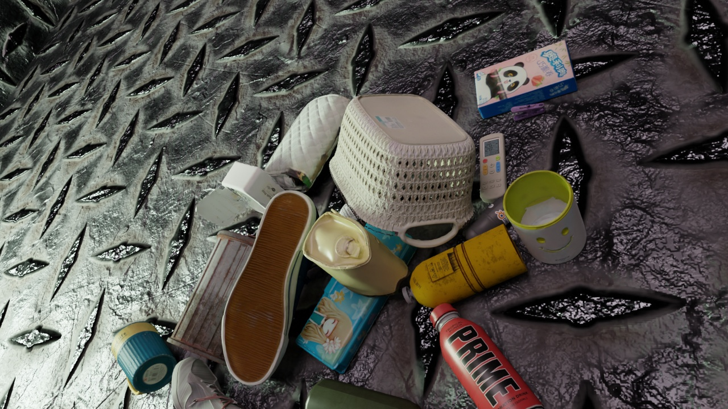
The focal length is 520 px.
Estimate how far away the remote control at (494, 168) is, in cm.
80.6
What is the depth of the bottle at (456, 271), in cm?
71.0
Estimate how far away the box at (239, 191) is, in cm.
101.2
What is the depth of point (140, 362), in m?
0.894
